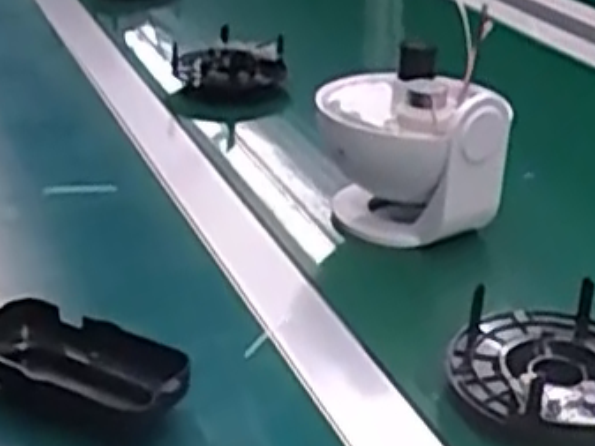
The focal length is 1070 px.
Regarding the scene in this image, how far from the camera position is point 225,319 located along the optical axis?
55.2 cm

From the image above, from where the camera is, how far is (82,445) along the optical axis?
0.465 metres

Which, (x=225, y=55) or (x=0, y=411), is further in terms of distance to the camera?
(x=225, y=55)

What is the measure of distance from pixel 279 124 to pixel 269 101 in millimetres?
23

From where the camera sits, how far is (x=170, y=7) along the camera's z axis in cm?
121.5

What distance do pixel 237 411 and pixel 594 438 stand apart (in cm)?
15.9

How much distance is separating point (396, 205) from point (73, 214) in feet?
0.682

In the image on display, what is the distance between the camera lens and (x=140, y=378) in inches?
19.74

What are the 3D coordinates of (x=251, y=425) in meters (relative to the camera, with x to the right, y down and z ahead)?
(-0.021, 0.093, 0.487)

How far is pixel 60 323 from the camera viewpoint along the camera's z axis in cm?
51.5

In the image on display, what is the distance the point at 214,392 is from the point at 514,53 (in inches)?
13.85

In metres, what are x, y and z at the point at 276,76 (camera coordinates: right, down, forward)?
(-0.018, -0.125, 0.907)

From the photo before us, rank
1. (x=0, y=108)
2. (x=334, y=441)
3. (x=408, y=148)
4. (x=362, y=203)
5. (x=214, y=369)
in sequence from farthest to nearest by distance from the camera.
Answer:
(x=0, y=108) > (x=362, y=203) > (x=408, y=148) > (x=214, y=369) > (x=334, y=441)

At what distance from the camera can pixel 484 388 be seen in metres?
0.497

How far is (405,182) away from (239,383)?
0.190 meters

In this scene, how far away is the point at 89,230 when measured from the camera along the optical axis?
2.221 ft

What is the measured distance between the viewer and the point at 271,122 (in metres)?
0.860

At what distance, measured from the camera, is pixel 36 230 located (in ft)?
2.128

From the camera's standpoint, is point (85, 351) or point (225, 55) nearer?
point (85, 351)

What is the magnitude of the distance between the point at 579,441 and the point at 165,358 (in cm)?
19.0

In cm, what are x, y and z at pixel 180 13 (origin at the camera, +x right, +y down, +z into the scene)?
(-13.6, -24.5, 123.8)

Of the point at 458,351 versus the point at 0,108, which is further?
the point at 0,108

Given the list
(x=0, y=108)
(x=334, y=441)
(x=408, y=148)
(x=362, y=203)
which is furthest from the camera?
(x=0, y=108)
